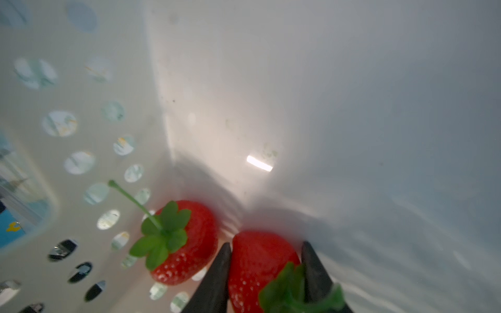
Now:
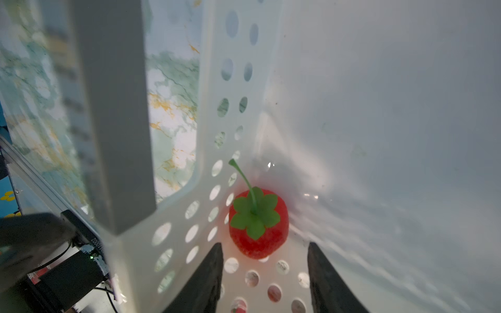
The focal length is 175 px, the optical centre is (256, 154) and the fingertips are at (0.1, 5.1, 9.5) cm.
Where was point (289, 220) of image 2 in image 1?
[224, 229]
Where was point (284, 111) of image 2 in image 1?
[184, 110]
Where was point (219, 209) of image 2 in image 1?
[131, 233]
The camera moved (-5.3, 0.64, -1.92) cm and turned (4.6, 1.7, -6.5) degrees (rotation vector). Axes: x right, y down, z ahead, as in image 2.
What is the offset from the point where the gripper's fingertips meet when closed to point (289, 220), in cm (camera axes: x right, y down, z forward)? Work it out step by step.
In image 1: (224, 229)
Lens distortion: small
With the camera's turn undone = (224, 229) rotated by (-4.6, -1.7, 6.5) degrees = (208, 242)
Shift in x = 208 − 289 = -81 px
Pixels from centre = 208 − 256 = -48 px
Depth = (focal length × move right − pixels from centre × move ahead) / shift = (175 × (-5.3) − (-48) × (-1.92)) / (-81) = (-927.5 − 92.16) / (-81) = -1019.66 / (-81) = 12.6 cm
Right of the camera ≈ 2.3 cm
Down from the camera ≈ 4.4 cm
Offset = (right, down, depth) − fingertips = (2.3, 4.4, 12.6) − (0.1, 5.1, 9.5) = (2.2, -0.7, 3.1) cm
Between the fingers? no
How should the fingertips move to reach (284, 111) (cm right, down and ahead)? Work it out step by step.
In image 1: (184, 110)
Lens distortion: small
With the camera's turn undone = (184, 110) rotated by (-4.6, -1.7, 6.5) degrees = (184, 116)
Shift in x = 184 − 284 = -100 px
Pixels from centre = 184 − 256 = -72 px
Depth = (focal length × move right − pixels from centre × move ahead) / shift = (175 × (-5.3) − (-72) × (-1.92)) / (-100) = (-927.5 − 138.24) / (-100) = -1065.74 / (-100) = 10.7 cm
Right of the camera ≈ 1.7 cm
Down from the camera ≈ -2.4 cm
Offset = (right, down, depth) − fingertips = (1.7, -2.4, 10.7) − (0.1, 5.1, 9.5) = (1.6, -7.5, 1.2) cm
Between the fingers? no
